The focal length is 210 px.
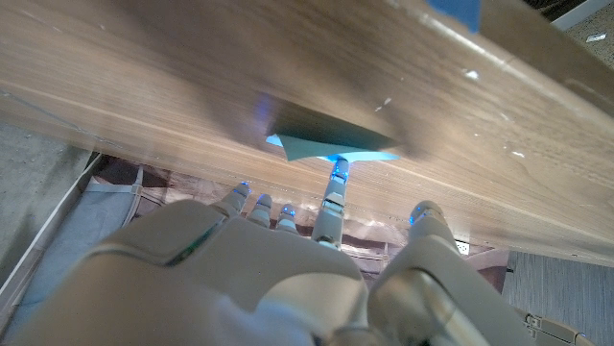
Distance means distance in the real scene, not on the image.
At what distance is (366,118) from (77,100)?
260 millimetres

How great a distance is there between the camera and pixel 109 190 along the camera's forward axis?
1.972 ft

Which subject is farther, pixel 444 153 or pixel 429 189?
pixel 429 189

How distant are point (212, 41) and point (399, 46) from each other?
0.232 feet

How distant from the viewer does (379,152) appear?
0.147 metres

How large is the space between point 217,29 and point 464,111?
0.105 metres

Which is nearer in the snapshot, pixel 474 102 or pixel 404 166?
pixel 474 102

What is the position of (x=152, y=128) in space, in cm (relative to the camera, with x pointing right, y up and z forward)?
(-17.3, 5.2, 23.1)

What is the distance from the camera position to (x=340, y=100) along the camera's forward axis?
10.5cm

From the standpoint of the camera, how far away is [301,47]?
7.8cm

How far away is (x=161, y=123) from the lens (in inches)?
8.24

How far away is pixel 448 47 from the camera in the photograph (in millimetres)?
65

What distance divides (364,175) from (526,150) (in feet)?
0.425

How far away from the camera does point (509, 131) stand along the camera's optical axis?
99 mm

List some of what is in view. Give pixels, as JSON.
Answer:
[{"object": "blue sticky note", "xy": [321, 145]}]

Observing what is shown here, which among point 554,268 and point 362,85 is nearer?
point 362,85

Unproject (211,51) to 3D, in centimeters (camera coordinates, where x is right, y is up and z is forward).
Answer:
(-4.2, 5.1, 9.1)

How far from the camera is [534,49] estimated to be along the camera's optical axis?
0.067 m
